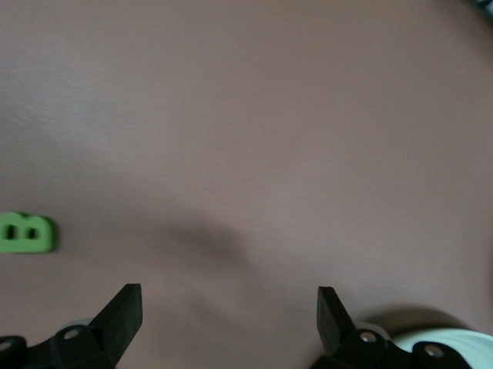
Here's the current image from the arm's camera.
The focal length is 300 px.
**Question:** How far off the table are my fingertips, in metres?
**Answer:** 0.048

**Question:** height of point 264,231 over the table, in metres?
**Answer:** 0.000

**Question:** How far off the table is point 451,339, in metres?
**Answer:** 0.019

